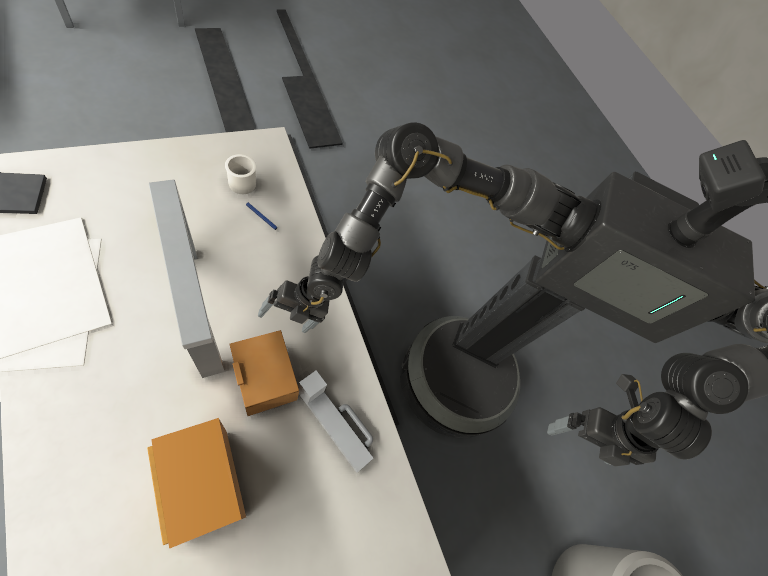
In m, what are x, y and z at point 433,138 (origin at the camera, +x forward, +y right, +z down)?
(0.790, 0.091, -0.276)

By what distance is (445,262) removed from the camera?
8.152 feet

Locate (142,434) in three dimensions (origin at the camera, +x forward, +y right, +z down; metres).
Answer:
(1.103, -0.623, 0.378)

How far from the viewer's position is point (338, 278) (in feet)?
2.77

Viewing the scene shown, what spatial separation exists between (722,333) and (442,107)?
239.1 centimetres

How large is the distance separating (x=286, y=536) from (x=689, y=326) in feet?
3.63

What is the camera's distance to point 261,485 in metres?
1.11

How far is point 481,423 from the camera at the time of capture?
184.8 cm

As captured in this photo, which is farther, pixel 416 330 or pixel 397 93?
pixel 397 93

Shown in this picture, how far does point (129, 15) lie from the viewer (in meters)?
2.79

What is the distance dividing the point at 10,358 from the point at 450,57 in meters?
3.39

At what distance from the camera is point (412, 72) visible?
319.7cm

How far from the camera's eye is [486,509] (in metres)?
1.93

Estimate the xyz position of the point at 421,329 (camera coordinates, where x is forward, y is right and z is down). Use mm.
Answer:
(2255, 198, 219)

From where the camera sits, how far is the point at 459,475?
1.96 meters

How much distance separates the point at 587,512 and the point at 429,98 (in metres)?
2.74

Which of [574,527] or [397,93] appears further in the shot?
[397,93]

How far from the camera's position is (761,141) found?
345.9 centimetres

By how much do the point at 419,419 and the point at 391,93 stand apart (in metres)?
2.26

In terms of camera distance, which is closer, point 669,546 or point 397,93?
point 669,546

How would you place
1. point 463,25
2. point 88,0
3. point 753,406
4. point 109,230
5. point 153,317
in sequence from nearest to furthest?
1. point 153,317
2. point 109,230
3. point 753,406
4. point 88,0
5. point 463,25

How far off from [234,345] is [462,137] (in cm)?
241.3

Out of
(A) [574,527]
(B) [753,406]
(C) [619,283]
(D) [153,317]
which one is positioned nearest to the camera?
(C) [619,283]
